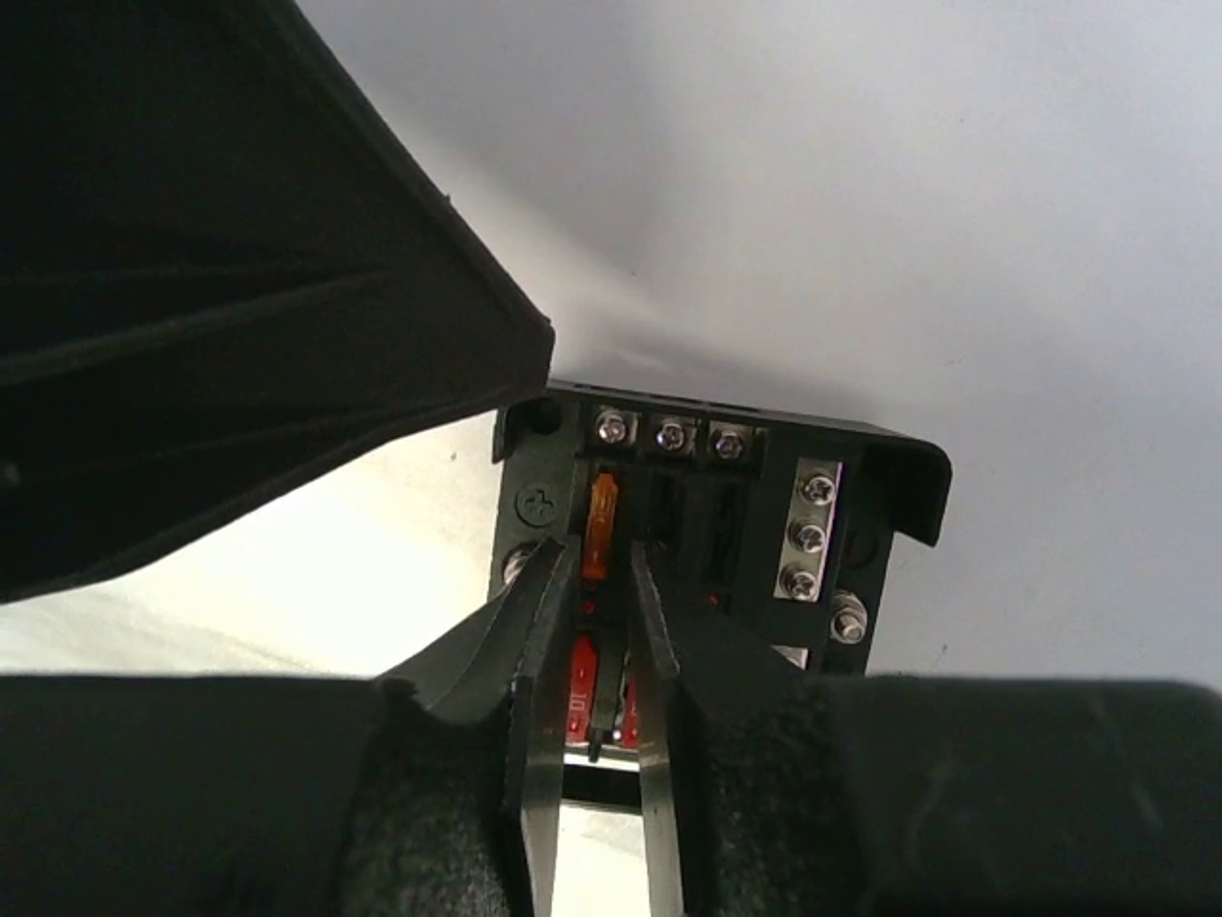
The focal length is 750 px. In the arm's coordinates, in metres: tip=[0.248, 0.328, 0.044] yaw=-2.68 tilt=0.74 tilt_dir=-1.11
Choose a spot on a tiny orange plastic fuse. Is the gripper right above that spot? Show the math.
Tiny orange plastic fuse: at (600, 520)
Where the gripper would land: (588, 554)
Offset right in the image ~ 0.002 m
Offset up in the image ~ 0.007 m
Image right, in the arm's axes = (cos(yaw), sin(yaw)) = (cos(-2.68), sin(-2.68)) = (-0.895, -0.445)
Image up, in the arm's axes = (-sin(yaw), cos(yaw)) = (0.445, -0.895)
Move = offset right * image right + offset up * image up = 0.002 * (-0.895, -0.445) + 0.007 * (0.445, -0.895) = (0.001, -0.007) m
Target = tip + move = (0.248, 0.328) + (0.001, -0.007) = (0.249, 0.321) m
Length of the move = sqrt(0.001**2 + (-0.007)**2) = 0.007 m
Lined up (within 0.02 m)? 0.007 < 0.02, so yes
